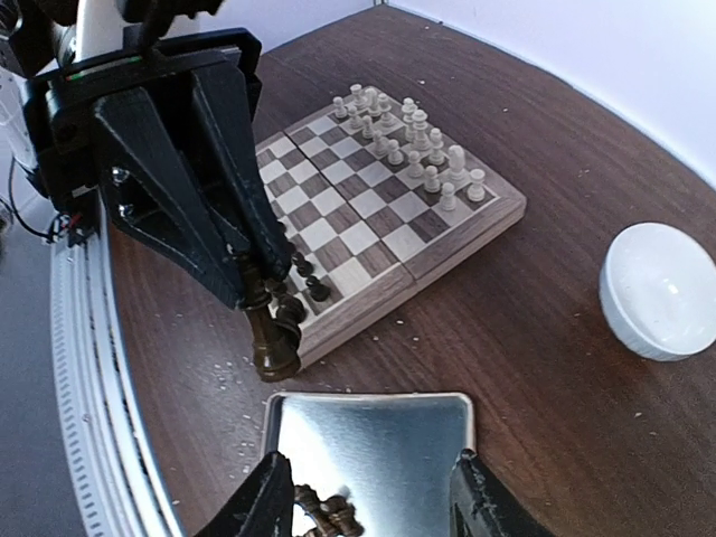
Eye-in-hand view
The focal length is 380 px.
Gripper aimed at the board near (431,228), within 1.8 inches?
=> nope
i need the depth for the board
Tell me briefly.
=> The depth is 13.8 inches.
